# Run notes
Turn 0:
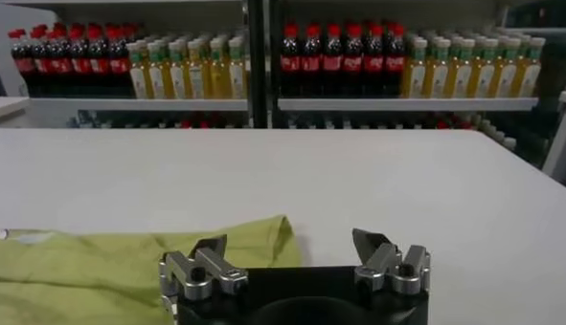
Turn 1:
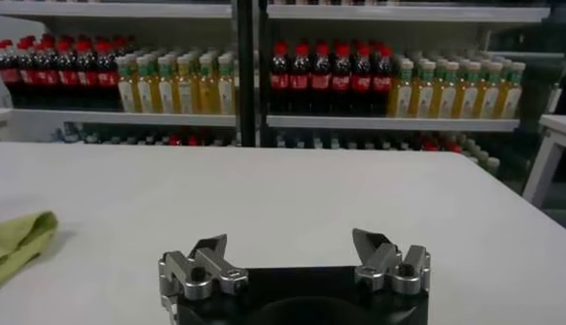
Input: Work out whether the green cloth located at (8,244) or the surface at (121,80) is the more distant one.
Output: surface at (121,80)
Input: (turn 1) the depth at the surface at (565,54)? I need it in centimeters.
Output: 95.3
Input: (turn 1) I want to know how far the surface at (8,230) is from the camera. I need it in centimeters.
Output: 37.3
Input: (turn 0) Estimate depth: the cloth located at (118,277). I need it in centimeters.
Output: 30.0
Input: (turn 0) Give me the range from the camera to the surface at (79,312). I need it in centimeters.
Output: 26.3
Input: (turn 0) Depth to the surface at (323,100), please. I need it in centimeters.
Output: 110.7
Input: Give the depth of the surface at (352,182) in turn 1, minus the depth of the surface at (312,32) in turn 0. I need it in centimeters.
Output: -54.6
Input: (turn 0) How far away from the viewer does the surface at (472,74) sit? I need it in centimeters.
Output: 106.6
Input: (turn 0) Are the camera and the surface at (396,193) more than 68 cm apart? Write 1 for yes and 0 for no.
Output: 0
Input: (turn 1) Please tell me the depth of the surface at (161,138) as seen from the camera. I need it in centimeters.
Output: 134.0
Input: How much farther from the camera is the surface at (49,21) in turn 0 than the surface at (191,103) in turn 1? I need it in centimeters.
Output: 36.1
